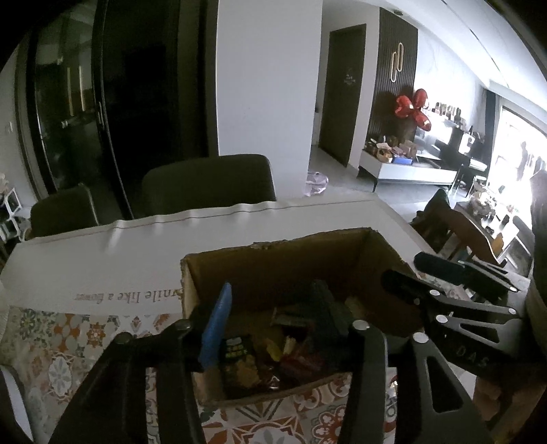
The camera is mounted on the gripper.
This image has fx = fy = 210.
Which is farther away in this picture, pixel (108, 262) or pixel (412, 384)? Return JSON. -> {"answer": "pixel (108, 262)"}
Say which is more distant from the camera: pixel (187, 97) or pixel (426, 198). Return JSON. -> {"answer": "pixel (426, 198)"}
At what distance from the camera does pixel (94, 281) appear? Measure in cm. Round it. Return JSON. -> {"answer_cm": 33}
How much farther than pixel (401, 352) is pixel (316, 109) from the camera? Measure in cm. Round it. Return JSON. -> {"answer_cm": 294}
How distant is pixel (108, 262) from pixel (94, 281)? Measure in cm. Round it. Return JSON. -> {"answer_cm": 6}
